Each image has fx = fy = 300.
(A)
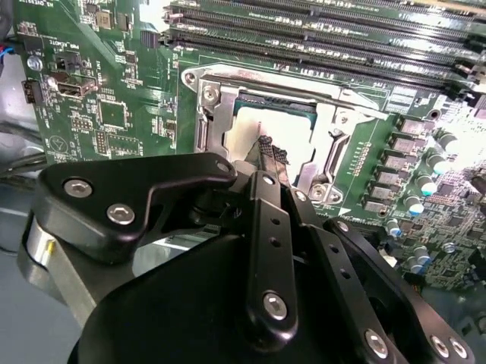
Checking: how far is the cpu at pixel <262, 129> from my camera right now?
15.9 centimeters
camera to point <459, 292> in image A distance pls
21.5 centimeters
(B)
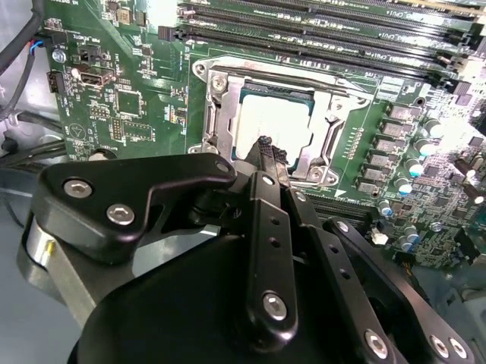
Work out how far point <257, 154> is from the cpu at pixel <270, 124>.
3.8 centimeters
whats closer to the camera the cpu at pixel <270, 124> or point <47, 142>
The cpu at pixel <270, 124>
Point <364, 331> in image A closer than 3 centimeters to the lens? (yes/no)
No
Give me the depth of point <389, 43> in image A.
13.4 centimeters
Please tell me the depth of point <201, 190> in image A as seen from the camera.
10.7 centimeters
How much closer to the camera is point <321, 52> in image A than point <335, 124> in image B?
3.6 centimeters
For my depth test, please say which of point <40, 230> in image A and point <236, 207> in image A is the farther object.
Point <236, 207> in image A
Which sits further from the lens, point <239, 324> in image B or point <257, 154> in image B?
Point <257, 154> in image B
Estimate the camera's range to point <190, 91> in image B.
18.3 centimeters
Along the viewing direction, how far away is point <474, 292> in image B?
18.5 centimeters
